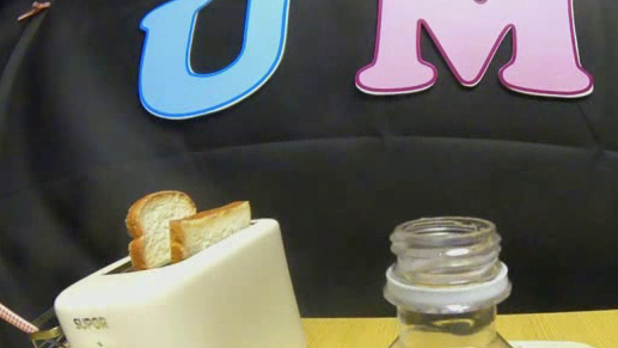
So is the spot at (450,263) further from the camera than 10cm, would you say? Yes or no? no
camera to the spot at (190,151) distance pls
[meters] 0.602m or so.
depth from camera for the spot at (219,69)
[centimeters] Estimated at 59.6cm.
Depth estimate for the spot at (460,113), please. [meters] 0.513m or so.
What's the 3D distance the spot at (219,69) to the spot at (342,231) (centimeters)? 35.4cm or so.
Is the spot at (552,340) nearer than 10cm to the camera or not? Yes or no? no
